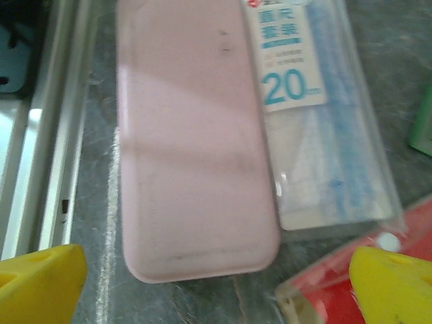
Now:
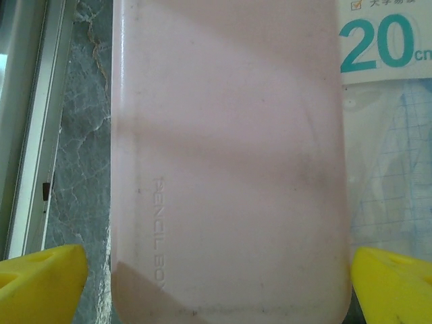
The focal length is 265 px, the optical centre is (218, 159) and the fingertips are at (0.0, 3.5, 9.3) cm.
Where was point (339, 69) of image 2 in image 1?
[259, 103]
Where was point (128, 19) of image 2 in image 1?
[128, 83]
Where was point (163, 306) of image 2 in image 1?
[158, 256]
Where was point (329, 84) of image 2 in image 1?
[251, 111]
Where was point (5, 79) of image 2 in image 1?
[39, 125]
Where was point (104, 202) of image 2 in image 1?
[114, 202]
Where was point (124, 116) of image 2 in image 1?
[128, 140]
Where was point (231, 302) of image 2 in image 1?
[202, 248]
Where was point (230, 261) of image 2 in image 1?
[200, 223]
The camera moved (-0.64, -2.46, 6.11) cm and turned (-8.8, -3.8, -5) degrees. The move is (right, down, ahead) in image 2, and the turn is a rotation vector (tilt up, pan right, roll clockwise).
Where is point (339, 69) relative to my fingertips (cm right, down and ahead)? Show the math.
Same point in image 1: (259, 103)
Lens distortion: small
With the camera's turn undone = (259, 103) rotated by (8.8, 3.8, 5) degrees = (286, 63)
Shift in x = 286 − 339 = -53 px
Pixels from centre = 286 − 218 = 68 px
Depth = (focal length × move right − pixels from centre × move ahead) ÷ shift = (265 × (-0.64) − 68 × 6.11) ÷ (-53) = (-169.6 − 415.48) ÷ (-53) = -585.08 ÷ (-53) = 11.0 cm
Right of the camera = (x − centre x) × depth ÷ focal length = (339 − 218) × 11.0 ÷ 265 = 5.0 cm
Down from the camera = (y − centre y) × depth ÷ focal length = (69 − 159) × 11.0 ÷ 265 = -3.7 cm
From the fingertips = (right, down, depth) − fingertips = (5.0, -3.7, 11.0) − (0.0, 3.5, 9.3) = (5.0, -7.2, 1.7) cm
Between the fingers? no
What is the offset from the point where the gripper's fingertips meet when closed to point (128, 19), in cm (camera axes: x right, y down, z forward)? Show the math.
Same point in image 1: (128, 83)
Lens distortion: small
With the camera's turn undone = (128, 83) rotated by (8.8, 3.8, 5) degrees = (151, 31)
Shift in x = 151 − 128 = 23 px
Pixels from centre = 151 − 218 = -67 px
Depth = (focal length × move right − pixels from centre × move ahead) ÷ shift = (265 × (-0.64) − (-67) × 6.11) ÷ 23 = (-169.6 − (-409.37)) ÷ 23 = 239.77 ÷ 23 = 10.4 cm
Right of the camera = (x − centre x) × depth ÷ focal length = (128 − 218) × 10.4 ÷ 265 = -3.5 cm
Down from the camera = (y − centre y) × depth ÷ focal length = (19 − 159) × 10.4 ÷ 265 = -5.5 cm
From the fingertips = (right, down, depth) − fingertips = (-3.5, -5.5, 10.4) − (0.0, 3.5, 9.3) = (-3.5, -9.0, 1.1) cm
Between the fingers? no
